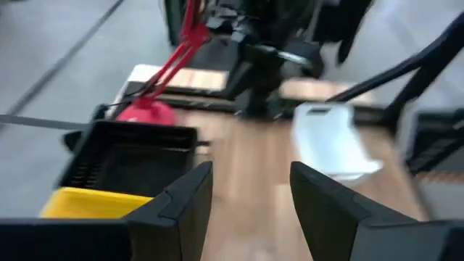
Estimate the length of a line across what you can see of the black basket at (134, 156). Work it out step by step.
Actual size ≈ 15.3 cm
Opposite edges: (75, 153), (193, 164)
Apparent size = √((193 − 75)² + (164 − 153)²) = 119 px
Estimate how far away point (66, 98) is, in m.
1.72
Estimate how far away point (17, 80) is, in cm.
181.3
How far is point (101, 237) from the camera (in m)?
0.03
